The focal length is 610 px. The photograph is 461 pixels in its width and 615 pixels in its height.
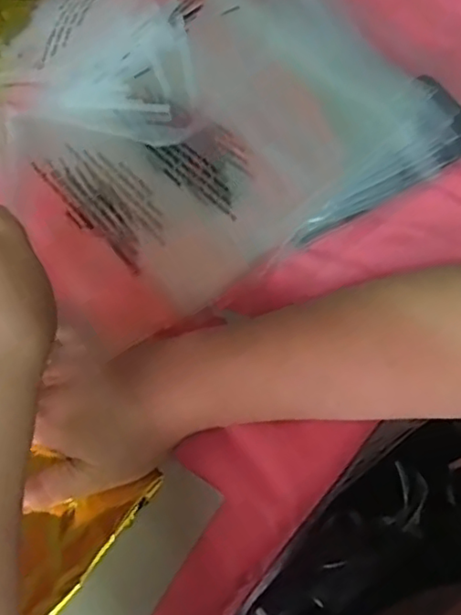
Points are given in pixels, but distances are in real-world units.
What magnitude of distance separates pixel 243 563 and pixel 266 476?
4.4 cm

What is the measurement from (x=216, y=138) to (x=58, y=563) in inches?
10.91

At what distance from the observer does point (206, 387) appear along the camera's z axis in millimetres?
327

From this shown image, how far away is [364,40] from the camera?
1.485 feet

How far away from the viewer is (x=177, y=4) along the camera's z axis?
18.46 inches

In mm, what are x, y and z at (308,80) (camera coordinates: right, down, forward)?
(56, -164, 434)

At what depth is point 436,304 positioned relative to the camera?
0.969 ft

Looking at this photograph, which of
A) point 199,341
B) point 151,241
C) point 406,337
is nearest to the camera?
point 406,337

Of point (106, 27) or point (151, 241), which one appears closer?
point (151, 241)

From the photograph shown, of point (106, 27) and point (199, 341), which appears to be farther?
point (106, 27)

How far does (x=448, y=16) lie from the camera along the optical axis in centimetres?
45.0

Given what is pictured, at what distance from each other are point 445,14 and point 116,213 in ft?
0.965

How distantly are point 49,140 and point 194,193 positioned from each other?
0.377 ft

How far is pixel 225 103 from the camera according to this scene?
1.428ft

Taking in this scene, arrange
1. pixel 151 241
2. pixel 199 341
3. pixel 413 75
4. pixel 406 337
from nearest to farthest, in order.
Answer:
pixel 406 337 < pixel 199 341 < pixel 151 241 < pixel 413 75

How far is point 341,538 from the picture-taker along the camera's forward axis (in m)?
0.405

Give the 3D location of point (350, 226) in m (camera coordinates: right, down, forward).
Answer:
(0.078, -0.053, 0.392)

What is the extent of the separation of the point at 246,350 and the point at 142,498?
0.327ft

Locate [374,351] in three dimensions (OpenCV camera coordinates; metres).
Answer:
(0.073, 0.022, 0.309)

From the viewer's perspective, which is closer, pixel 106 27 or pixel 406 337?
pixel 406 337

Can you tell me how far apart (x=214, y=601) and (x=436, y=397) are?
15.0 cm

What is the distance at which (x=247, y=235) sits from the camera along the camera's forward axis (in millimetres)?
387

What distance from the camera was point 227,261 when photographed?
382mm
